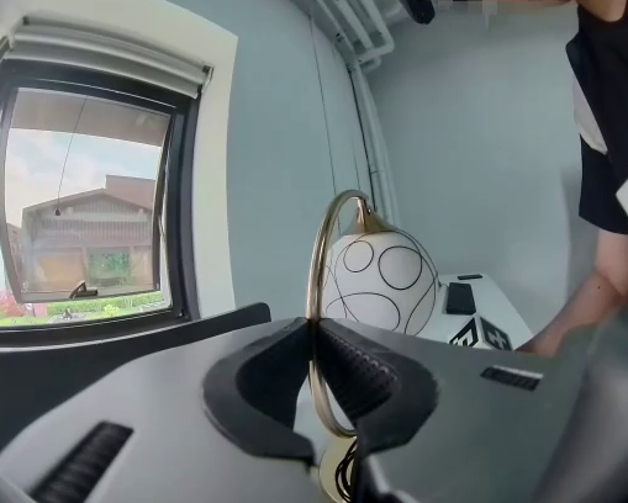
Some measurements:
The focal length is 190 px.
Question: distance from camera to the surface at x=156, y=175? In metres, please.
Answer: That's 0.528 metres.

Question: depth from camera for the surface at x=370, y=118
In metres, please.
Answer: Close to 1.176 metres.

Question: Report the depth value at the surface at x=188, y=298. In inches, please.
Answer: Maybe 19.5 inches.

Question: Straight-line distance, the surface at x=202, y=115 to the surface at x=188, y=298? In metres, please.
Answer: Best guess: 0.581 metres.

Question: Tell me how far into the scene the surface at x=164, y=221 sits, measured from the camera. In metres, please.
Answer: Maybe 0.478 metres.

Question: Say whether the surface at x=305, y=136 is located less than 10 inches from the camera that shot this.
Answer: nope

